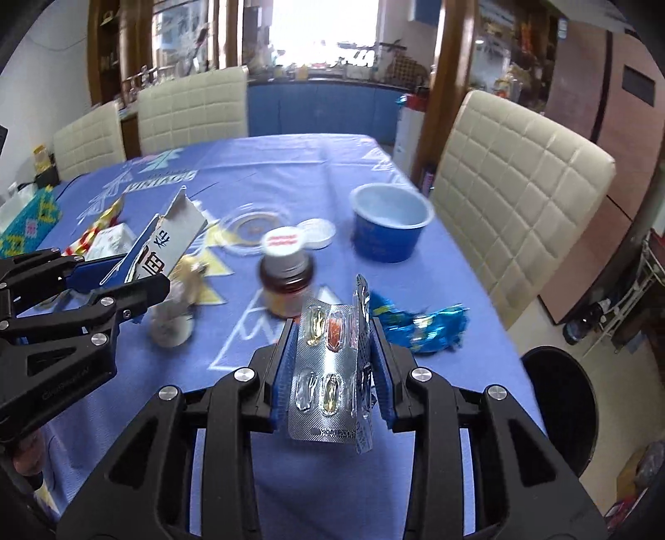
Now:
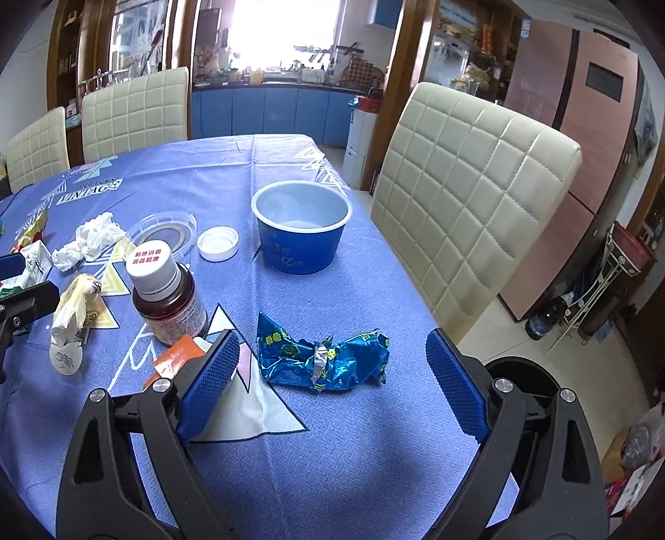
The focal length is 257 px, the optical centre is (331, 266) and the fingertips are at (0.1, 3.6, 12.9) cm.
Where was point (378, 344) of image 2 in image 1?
[460, 315]
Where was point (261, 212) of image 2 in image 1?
[360, 209]
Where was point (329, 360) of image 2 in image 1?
[428, 325]
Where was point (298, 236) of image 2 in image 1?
[396, 231]
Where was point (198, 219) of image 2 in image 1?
[291, 211]
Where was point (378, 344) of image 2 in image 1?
[460, 314]
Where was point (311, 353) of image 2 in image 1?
[410, 322]
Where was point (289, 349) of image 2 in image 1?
[392, 318]
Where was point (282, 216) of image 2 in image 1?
[373, 213]
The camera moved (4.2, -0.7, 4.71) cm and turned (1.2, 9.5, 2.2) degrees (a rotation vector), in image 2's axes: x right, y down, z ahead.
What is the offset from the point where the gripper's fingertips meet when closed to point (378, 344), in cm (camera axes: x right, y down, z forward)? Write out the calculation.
In image 1: (460, 315)
Lens distortion: too large to triangulate
Estimated depth: about 13.6 cm
Right of the camera: about 2.6 cm
Down from the camera: about 4.3 cm
From the fingertips = (right, down, depth) - fingertips = (2.6, 4.3, 13.6) - (0.1, 3.6, 12.9) = (2.5, 0.7, 0.7) cm
Between the fingers? maybe
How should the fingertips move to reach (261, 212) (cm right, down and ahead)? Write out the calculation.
In image 1: (360, 209)
Lens distortion: small
With the camera's turn undone = (360, 209) rotated by (-1.2, -9.5, -2.2) degrees = (315, 215)
Shift in x = 315 - 261 = 54 px
Pixels from centre = 315 - 331 = -16 px
Depth = (focal length * move right - pixels from centre * move ahead) / shift = (257 * 4.2 - (-16) * 4.71) / 54 = (1079.4 - (-75.36)) / 54 = 1154.76 / 54 = 21.4 cm
Right of the camera: about -6.1 cm
Down from the camera: about -4.7 cm
From the fingertips = (right, down, depth) - fingertips = (-6.1, -4.7, 21.4) - (0.1, 3.6, 12.9) = (-6.2, -8.3, 8.5) cm
Between the fingers? no
